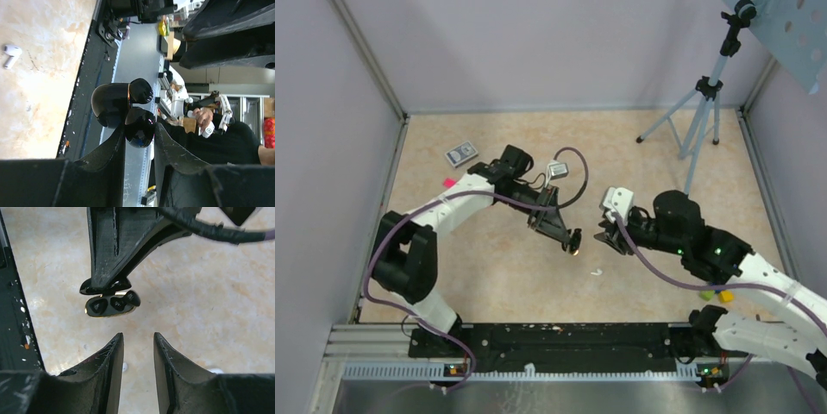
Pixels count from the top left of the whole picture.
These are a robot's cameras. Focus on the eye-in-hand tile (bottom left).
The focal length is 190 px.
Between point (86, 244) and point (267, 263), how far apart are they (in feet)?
1.49

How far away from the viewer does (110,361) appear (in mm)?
90

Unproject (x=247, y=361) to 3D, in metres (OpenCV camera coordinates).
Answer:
(0.233, 0.109, 0.383)

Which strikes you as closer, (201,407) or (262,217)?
(201,407)

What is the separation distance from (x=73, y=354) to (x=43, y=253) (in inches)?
8.92

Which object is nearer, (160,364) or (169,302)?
(160,364)

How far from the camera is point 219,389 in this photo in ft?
0.11

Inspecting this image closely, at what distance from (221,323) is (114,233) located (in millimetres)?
325

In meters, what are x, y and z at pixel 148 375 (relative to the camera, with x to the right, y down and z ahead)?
(0.020, 0.124, 0.354)

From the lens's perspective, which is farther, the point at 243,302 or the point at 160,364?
the point at 243,302

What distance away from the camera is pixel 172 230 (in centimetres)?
19.2

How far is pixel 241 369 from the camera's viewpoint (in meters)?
0.38

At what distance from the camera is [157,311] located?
39.4 centimetres

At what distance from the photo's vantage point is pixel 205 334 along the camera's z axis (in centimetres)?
39.0

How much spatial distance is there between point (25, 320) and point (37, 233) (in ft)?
0.65

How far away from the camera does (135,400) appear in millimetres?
338

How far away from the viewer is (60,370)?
1.115 feet
